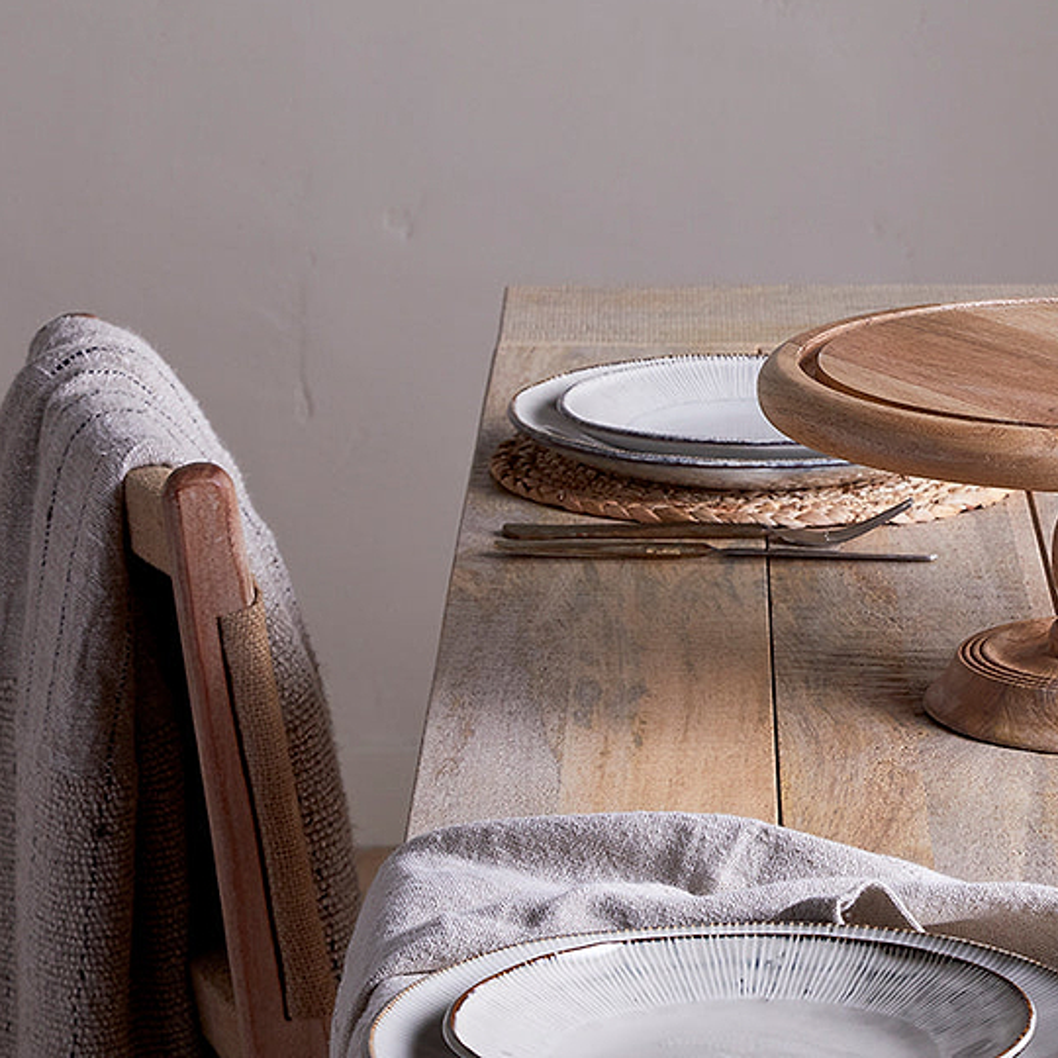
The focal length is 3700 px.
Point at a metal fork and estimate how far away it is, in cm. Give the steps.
Location: (708, 529)
Edges: (500, 533), (912, 506)
Size in the image = √((912 - 500)² + (533 - 506)²) = 413 px
True size ≈ 21.7 cm
Depth = focal length × true size / size in the image = 3700 × 21.7 / 413 = 194.4 cm
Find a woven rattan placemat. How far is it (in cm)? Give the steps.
Location: (716, 504)
Edges: (488, 473), (1006, 496)
Size in the image = √((1006 - 488)² + (496 - 473)²) = 519 px
True size ≈ 28.1 cm
Depth = focal length × true size / size in the image = 3700 × 28.1 / 519 = 200.3 cm
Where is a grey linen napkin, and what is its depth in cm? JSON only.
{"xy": [716, 884], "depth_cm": 150.2}
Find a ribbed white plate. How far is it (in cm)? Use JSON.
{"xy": [1045, 988], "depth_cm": 142.7}
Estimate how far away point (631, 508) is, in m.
1.982
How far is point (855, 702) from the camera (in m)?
1.728
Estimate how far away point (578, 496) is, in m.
2.002
